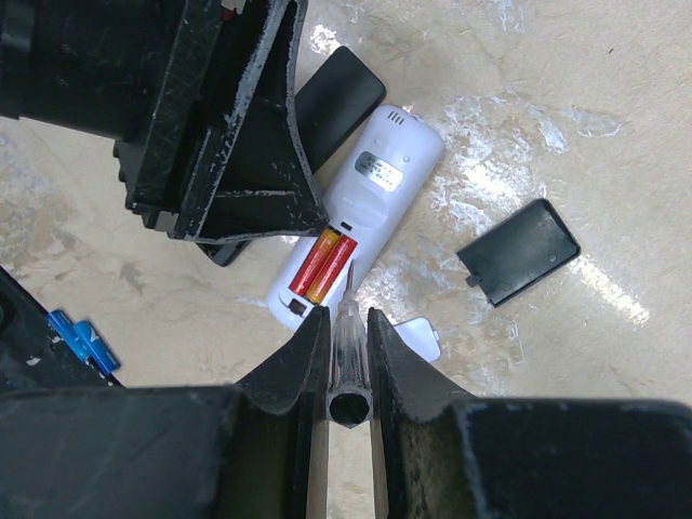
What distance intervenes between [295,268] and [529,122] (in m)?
0.154

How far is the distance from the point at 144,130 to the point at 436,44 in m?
0.170

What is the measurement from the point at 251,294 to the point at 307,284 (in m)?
0.051

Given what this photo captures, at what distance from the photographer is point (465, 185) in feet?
0.796

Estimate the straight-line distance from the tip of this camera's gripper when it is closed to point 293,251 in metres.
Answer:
0.113

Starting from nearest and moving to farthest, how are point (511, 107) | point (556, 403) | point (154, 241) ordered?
1. point (556, 403)
2. point (511, 107)
3. point (154, 241)

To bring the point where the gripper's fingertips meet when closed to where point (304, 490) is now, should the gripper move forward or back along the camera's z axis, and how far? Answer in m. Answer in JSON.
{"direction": "back", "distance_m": 0.082}

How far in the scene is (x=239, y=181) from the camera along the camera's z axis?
179mm

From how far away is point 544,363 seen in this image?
0.805 feet

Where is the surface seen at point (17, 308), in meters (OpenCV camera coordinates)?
(-0.252, 0.032, 0.314)

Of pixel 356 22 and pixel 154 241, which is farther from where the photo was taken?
pixel 154 241

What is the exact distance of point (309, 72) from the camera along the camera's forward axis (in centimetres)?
25.3

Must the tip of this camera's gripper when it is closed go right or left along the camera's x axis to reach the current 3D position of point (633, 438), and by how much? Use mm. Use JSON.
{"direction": "right", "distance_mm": 23}

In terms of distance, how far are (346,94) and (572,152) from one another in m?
0.128

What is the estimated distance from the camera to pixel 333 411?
10.7cm

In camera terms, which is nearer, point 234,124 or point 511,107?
point 234,124

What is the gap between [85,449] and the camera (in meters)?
0.031

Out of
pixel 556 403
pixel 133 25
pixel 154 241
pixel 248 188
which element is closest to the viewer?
pixel 556 403

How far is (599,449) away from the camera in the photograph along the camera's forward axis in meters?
0.031

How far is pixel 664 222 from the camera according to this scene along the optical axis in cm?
22.4

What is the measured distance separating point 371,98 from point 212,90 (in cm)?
11.2

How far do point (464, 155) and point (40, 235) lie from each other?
30.2 centimetres

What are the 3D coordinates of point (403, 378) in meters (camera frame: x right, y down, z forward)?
(0.010, 0.022, 0.084)

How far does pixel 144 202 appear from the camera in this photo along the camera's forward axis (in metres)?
0.149

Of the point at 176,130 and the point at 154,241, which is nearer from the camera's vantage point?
the point at 176,130

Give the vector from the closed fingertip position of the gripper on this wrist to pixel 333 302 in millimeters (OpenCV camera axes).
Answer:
(-11, 3, 100)

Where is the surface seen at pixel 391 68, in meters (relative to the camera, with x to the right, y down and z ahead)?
(0.021, -0.114, 0.243)
